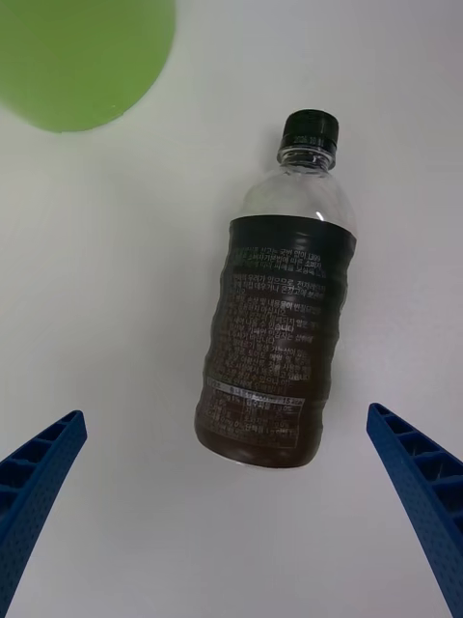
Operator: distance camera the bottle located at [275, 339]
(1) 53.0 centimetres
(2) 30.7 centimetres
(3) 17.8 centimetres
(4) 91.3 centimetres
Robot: (3)
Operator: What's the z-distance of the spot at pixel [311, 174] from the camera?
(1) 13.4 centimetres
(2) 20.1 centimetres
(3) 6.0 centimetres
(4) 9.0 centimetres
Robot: (2)
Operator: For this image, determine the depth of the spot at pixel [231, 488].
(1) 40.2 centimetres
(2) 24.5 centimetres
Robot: (2)
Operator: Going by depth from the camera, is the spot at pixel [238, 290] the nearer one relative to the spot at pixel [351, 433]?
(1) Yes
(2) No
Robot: (1)
